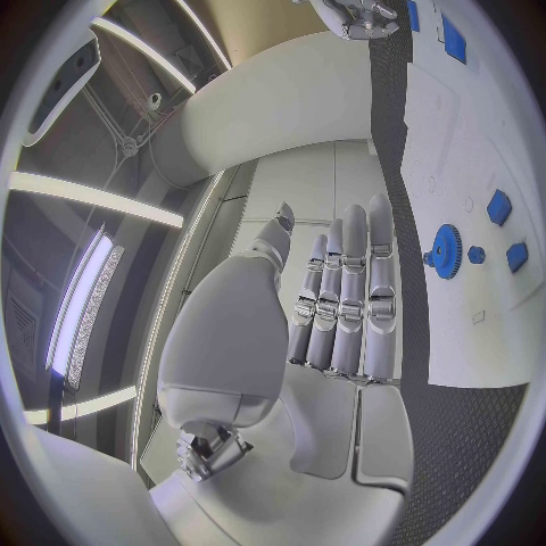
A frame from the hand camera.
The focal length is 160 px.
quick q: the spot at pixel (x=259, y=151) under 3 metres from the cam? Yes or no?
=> yes
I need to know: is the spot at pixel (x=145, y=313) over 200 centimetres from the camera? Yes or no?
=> no
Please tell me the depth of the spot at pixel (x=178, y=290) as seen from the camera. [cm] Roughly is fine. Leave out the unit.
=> 139
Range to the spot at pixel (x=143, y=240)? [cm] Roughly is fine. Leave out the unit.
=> 120
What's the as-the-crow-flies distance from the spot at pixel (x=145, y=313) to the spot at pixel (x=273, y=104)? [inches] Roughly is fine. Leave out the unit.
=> 70
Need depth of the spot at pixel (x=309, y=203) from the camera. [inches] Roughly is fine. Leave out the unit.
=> 45
